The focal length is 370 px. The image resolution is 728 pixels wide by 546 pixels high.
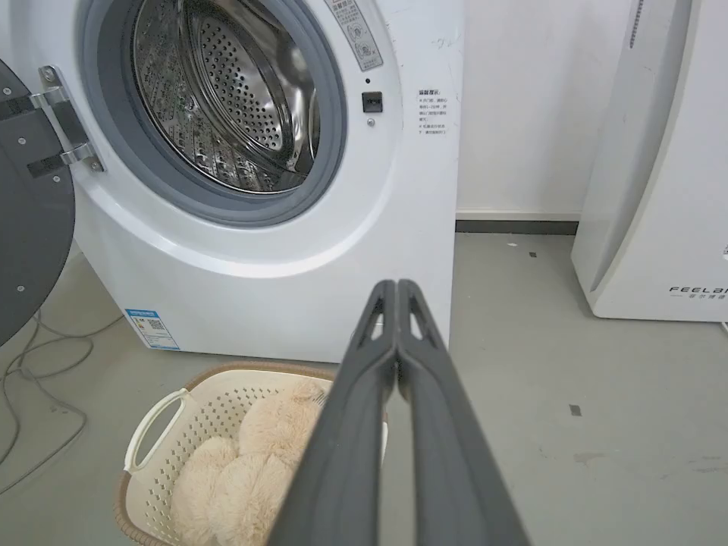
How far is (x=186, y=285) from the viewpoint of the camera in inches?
25.41

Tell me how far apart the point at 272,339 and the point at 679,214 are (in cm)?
71.9

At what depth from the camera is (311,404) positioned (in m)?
0.535

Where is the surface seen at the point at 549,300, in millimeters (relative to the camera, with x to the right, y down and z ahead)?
(419, 62, 818)

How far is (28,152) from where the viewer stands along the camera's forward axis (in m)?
0.474

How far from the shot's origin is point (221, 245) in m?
0.598

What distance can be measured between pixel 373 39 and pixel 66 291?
3.689 feet

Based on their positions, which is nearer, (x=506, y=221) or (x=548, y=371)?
(x=548, y=371)

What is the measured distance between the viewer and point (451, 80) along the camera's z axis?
0.370 m

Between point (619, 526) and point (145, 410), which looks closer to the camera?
point (619, 526)

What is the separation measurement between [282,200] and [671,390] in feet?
2.375

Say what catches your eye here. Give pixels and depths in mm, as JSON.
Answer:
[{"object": "dark skirting strip", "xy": [517, 225], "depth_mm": 1012}, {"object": "tall white appliance", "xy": [710, 189], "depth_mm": 519}, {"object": "white wall", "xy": [528, 99], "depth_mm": 819}]

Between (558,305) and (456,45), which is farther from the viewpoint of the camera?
(558,305)

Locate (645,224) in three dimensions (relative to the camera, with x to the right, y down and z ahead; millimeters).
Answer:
(466, -80, 581)

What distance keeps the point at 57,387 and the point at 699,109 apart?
1220mm

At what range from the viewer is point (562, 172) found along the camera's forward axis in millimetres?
903

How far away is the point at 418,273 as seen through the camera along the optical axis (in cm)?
53.2

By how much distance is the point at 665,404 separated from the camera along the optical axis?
0.590m
